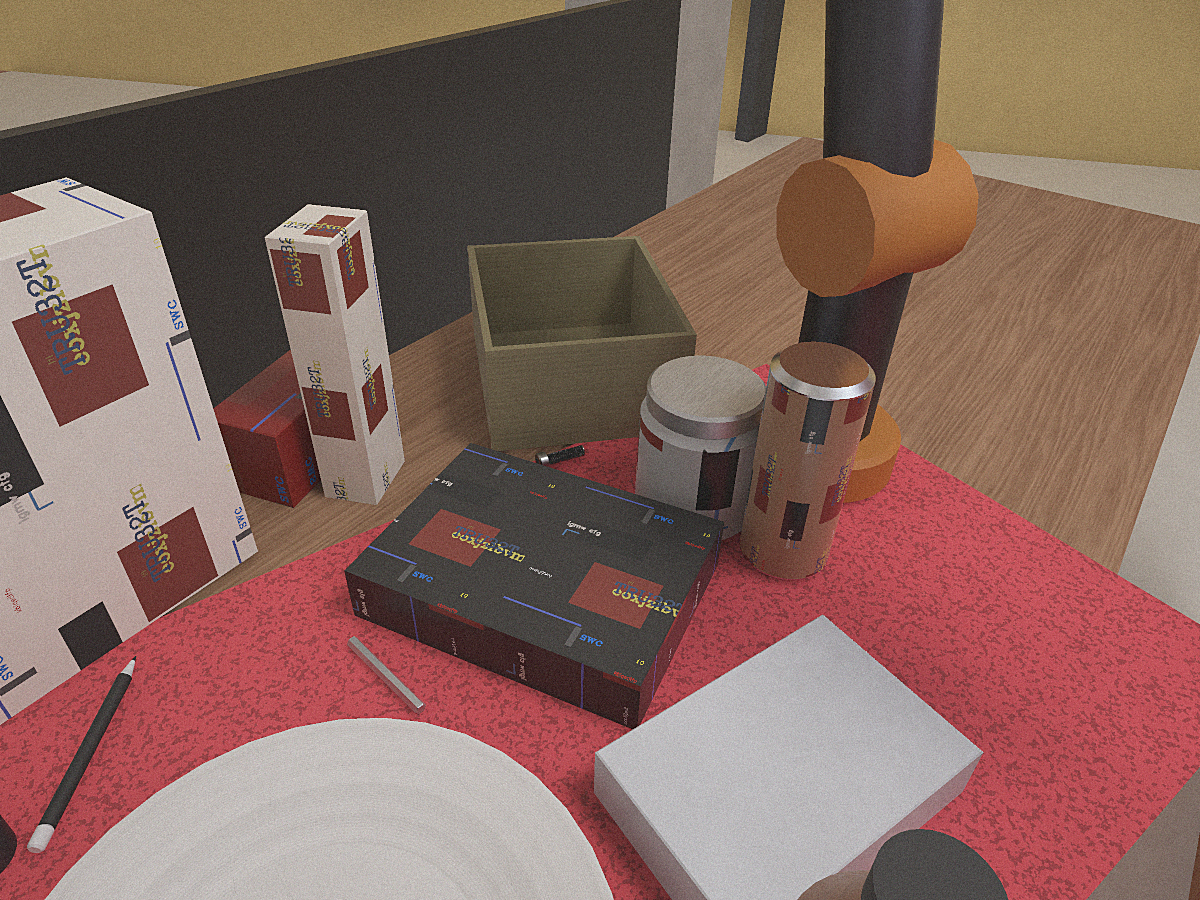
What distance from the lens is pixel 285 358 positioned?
0.566 metres

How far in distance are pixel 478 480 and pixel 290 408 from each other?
0.131m

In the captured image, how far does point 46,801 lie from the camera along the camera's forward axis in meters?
0.369

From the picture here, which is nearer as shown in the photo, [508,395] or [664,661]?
[664,661]

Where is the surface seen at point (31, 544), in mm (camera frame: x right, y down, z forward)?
(-259, 43, 378)

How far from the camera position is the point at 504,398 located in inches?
21.80

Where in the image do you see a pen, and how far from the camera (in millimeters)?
(80, 762), 377 millimeters

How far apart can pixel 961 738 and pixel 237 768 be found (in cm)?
31.7

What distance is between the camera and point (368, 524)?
0.521m

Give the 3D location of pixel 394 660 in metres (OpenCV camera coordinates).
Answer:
(-0.107, 0.110, 0.435)

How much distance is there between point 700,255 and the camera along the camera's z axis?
852 mm

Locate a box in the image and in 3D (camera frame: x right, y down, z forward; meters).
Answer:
(542, 579), at (-0.030, 0.067, 0.433)

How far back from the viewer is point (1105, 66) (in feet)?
9.937

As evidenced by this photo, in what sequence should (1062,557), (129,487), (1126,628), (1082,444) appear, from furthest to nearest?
(1082,444) > (1062,557) > (1126,628) > (129,487)

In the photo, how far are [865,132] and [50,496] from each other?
0.431 meters

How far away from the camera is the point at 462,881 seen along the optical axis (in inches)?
13.42

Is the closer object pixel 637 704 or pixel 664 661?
pixel 637 704

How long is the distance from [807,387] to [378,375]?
258mm

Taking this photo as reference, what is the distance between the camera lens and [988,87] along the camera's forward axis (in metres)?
3.144
